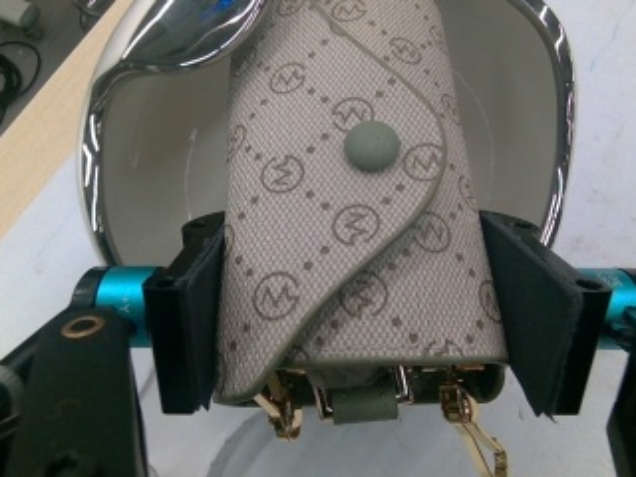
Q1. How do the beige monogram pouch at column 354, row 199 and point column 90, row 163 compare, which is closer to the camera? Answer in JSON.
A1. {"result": "beige monogram pouch at column 354, row 199"}

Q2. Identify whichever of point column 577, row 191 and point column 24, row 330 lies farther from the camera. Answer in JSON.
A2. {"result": "point column 24, row 330"}

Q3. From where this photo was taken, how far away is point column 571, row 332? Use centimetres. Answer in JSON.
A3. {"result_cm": 6.7}

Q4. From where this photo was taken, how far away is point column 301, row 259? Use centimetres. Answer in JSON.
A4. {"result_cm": 7.8}

